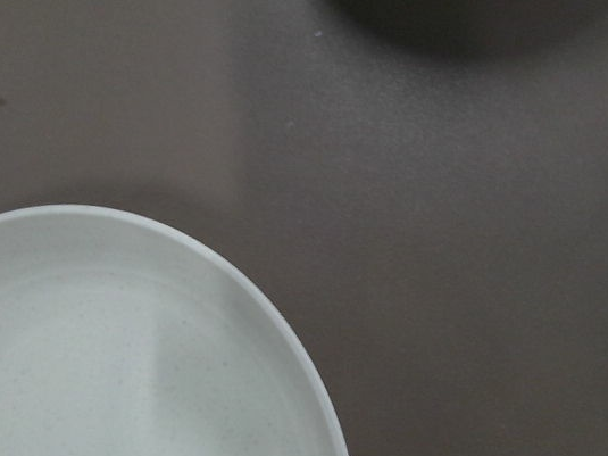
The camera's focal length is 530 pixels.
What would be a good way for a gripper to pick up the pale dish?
Pinch it gently by the rim
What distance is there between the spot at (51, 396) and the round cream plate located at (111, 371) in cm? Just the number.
2.5
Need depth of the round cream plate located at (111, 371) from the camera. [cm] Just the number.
18.9
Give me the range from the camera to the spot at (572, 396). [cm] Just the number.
17.2
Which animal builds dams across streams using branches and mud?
The beaver
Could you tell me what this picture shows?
A pale, round, shallow dish with a raised rim sits partly in view at the lower left of a plain greyish-brown surface, with a dark curved shape at the top edge.
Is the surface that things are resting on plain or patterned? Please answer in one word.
Plain
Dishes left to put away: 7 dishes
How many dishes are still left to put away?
7 dishes
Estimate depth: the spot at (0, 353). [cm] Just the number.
19.3
